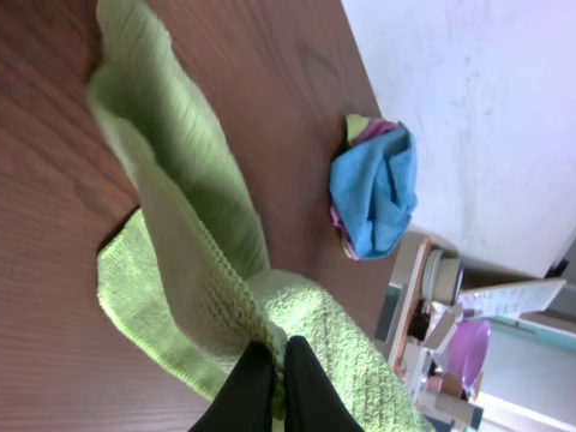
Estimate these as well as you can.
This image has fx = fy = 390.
Find the depth of the spot at x=257, y=132. -> 37.7 centimetres.
For the spot at x=27, y=225 and the spot at x=486, y=408, which is farther from the camera? -> The spot at x=486, y=408.
What's the as-the-crow-flies distance from the spot at x=550, y=390 to the spot at x=37, y=105? -> 341.5 centimetres.
Find the distance between the spot at x=486, y=408 and the spot at x=361, y=219. -> 306.4 centimetres.
Are the camera and the spot at x=37, y=105 separated by more than 8.1 centimetres? Write 1 for yes and 0 for no. -> 1
How far from the spot at x=27, y=225 is the spot at x=257, y=132? -> 22.1 centimetres.
Please identify which of the spot at x=47, y=94 and the spot at x=550, y=390 is nearest the camera. -> The spot at x=47, y=94.
Please tell me the depth of the spot at x=361, y=219 as seen from the camera. -> 52.6 centimetres.
